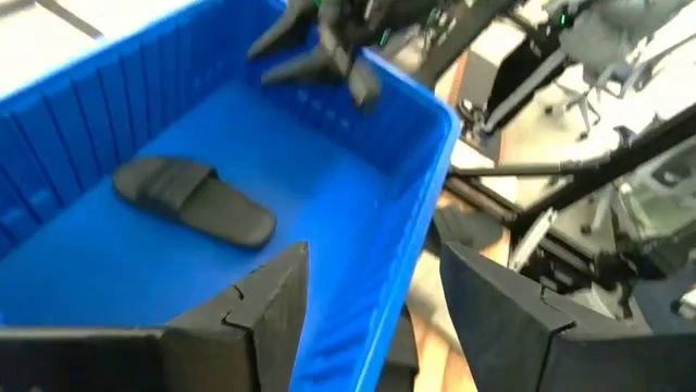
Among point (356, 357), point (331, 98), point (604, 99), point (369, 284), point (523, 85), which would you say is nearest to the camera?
point (356, 357)

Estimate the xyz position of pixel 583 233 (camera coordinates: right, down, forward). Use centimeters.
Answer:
(158.2, 23.3, 236.6)

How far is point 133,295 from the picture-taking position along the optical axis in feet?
1.48

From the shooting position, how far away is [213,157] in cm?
60.2

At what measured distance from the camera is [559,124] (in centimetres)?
305.3

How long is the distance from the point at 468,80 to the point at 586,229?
1351mm

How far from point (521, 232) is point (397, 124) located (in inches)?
14.80

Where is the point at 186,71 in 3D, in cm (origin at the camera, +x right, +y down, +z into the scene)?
(-25.9, -20.2, 55.3)

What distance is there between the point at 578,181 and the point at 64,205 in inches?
32.32

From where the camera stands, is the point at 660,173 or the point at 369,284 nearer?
the point at 369,284

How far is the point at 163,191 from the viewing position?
498mm

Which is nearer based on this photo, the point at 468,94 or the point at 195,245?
the point at 195,245

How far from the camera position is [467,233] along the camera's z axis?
0.67 metres

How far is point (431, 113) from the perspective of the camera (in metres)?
0.59

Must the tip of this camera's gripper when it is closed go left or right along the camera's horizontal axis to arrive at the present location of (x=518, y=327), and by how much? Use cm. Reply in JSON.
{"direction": "right", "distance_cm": 2.2}

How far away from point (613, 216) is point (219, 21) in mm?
2885

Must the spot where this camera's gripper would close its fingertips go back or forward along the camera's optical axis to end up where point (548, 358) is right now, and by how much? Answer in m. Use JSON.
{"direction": "back", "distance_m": 0.051}

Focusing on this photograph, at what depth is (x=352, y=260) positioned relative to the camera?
1.955 feet

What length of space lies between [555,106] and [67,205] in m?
3.61

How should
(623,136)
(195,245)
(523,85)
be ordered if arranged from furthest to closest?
1. (623,136)
2. (523,85)
3. (195,245)

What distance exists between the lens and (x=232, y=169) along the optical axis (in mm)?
604

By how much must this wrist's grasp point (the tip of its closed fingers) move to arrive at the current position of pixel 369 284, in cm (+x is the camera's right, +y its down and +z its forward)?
(1.4, 8.9, 33.7)

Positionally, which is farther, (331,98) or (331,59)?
(331,98)

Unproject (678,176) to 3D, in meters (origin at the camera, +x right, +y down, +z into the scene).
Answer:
(1.835, -0.124, 1.948)

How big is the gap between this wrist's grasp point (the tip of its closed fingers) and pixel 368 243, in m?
0.50

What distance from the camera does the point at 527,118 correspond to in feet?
9.62

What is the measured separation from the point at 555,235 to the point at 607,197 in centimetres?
203.1
